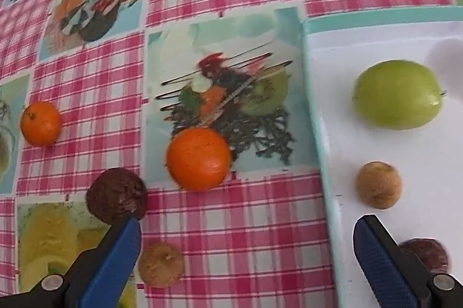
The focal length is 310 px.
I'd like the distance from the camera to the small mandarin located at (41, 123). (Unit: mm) around 192 mm
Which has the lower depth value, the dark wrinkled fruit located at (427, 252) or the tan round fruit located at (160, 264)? the dark wrinkled fruit
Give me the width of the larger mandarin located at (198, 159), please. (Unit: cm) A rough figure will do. around 4 cm
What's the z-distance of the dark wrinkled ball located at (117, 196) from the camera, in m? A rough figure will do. around 0.16 m
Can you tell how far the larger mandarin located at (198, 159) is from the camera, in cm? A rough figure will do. around 16 cm
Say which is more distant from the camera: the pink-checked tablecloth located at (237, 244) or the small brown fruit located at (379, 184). the pink-checked tablecloth
